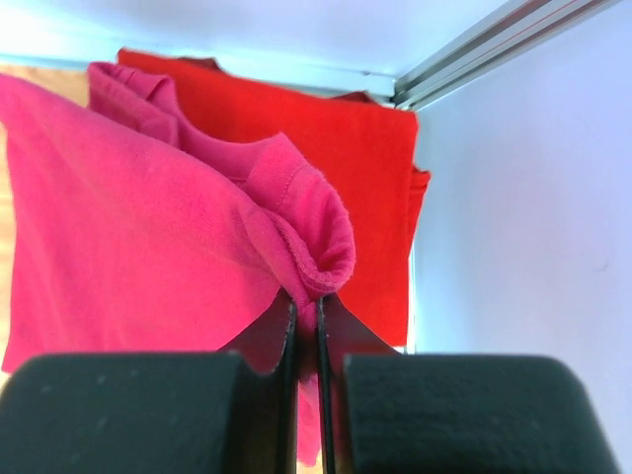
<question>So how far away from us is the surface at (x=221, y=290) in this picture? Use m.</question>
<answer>Depth: 0.156 m.</answer>
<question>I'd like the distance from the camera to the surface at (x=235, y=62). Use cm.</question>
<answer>36.2 cm, roughly.</answer>
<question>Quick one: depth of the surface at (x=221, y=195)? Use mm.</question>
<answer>The camera is 148 mm from the surface at (x=221, y=195).</answer>
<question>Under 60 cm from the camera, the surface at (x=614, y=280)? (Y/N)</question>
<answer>Y.</answer>
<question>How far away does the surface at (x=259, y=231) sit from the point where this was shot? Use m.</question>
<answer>Estimated at 0.133 m.</answer>
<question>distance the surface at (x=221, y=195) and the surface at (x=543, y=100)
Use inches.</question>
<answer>Roughly 10.8 in in a straight line.</answer>
